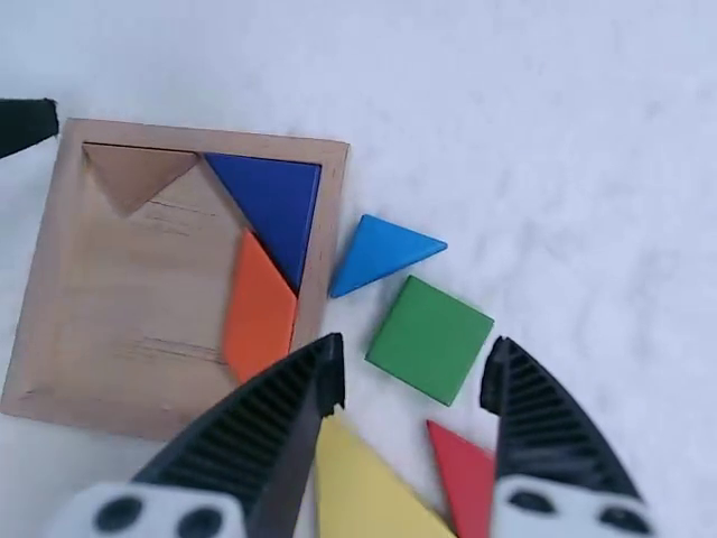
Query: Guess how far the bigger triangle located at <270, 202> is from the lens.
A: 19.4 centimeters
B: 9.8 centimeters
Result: A
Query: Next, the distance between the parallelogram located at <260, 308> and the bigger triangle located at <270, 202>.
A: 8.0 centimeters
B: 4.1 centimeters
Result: B
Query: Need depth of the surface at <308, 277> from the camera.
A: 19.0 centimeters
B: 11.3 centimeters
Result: A
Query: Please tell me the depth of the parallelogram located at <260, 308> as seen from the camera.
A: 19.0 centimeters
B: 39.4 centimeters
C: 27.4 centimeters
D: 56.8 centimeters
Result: A
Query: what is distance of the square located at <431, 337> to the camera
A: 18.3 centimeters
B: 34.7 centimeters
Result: A
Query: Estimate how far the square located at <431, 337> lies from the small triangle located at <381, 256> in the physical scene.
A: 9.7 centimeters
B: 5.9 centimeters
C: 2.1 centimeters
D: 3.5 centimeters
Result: D
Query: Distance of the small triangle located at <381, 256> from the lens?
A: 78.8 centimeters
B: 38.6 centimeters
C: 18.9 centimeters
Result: C
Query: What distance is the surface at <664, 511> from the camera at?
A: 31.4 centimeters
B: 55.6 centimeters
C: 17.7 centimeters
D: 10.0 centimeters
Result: C
